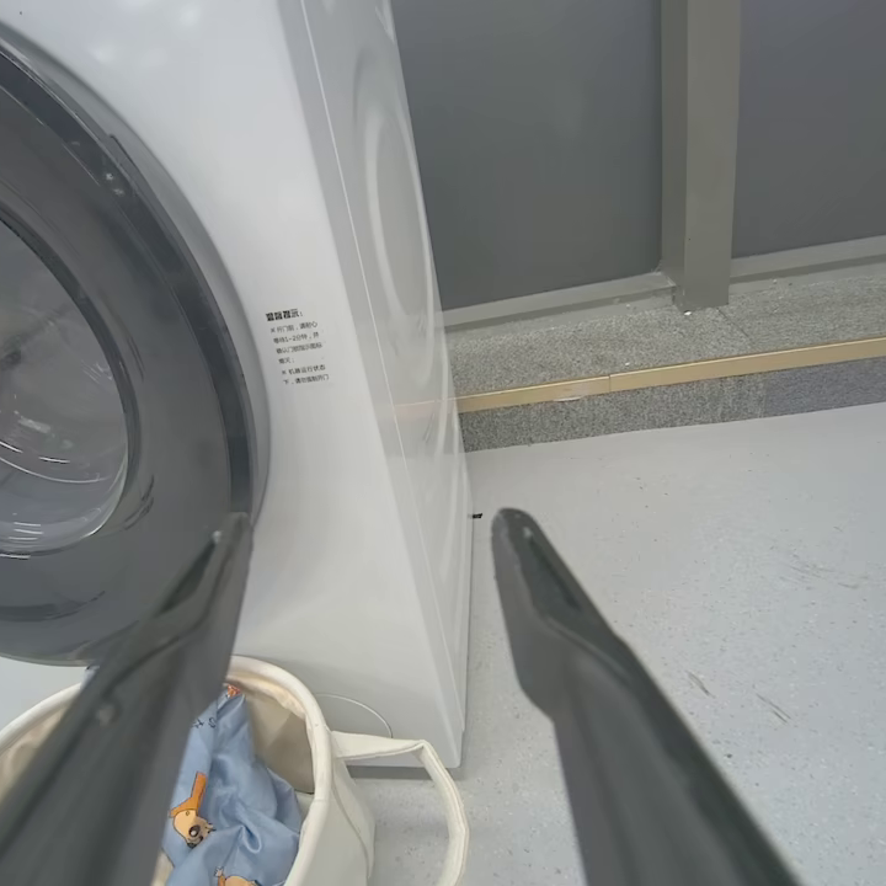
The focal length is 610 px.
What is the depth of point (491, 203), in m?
1.336
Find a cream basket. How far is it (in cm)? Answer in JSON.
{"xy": [326, 789], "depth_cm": 41.4}
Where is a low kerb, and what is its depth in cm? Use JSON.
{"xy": [818, 358], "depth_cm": 102.7}
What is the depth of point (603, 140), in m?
1.253
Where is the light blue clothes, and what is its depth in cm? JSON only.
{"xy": [215, 801], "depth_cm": 45.7}
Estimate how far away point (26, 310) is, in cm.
42.7
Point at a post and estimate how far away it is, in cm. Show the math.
Pixel: (695, 147)
Endpoints: (661, 156), (735, 156)
Span in the image = 735 - 661 = 74 px
True span: about 14.1 cm
Depth = focal length * true span / span in the image = 610 * 14.1 / 74 = 116.2 cm
